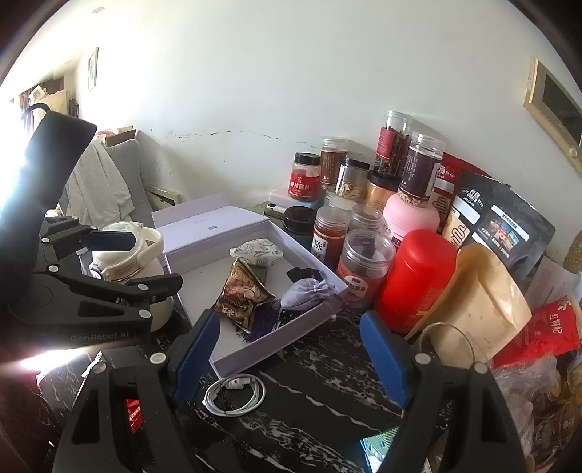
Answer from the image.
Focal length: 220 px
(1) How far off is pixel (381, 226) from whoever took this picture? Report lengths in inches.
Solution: 14.9 inches
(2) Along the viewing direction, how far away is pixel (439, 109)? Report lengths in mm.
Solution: 309 millimeters
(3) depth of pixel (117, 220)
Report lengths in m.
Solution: 0.725 meters
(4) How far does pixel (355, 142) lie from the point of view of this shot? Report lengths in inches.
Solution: 17.7 inches
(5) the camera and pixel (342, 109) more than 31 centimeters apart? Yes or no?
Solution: yes
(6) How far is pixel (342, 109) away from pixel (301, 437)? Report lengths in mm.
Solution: 598 millimeters
